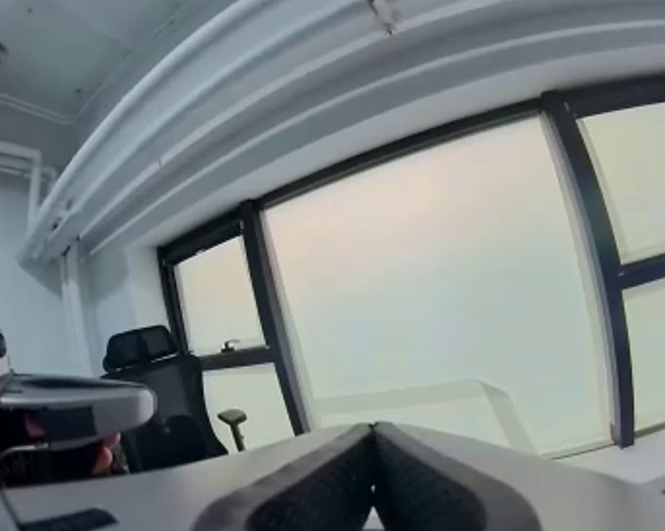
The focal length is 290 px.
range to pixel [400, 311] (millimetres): 1412
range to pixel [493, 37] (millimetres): 910
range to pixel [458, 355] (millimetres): 1281
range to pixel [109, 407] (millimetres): 151
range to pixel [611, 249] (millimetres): 917
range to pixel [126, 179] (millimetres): 1444
